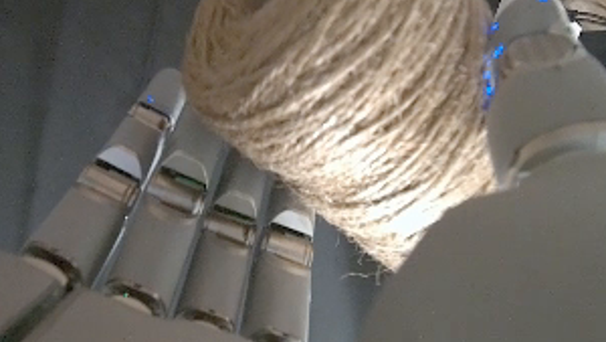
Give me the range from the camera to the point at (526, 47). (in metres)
Approx. 0.101 m

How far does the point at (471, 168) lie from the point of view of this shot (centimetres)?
Approx. 11.1 cm

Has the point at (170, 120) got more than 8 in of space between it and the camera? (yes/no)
No

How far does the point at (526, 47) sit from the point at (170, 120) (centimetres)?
Approx. 8.8 cm

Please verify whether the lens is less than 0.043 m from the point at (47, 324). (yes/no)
No

